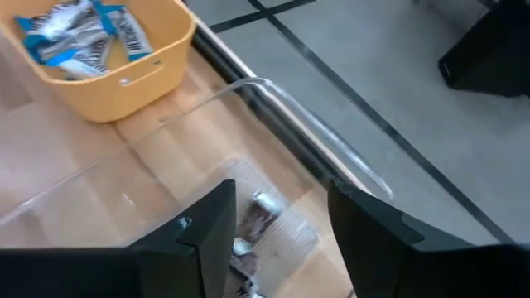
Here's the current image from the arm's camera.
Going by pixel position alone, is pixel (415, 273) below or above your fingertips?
below

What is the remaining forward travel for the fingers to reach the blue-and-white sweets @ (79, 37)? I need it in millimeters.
221 millimeters

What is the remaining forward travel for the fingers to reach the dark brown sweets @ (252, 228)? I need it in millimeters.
113 millimeters

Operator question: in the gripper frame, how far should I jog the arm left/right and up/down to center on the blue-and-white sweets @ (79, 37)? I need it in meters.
0.215 meters to the left, 0.065 meters up

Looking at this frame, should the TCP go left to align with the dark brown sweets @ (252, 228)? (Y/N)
Y

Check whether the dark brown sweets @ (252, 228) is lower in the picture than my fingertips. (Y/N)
Y

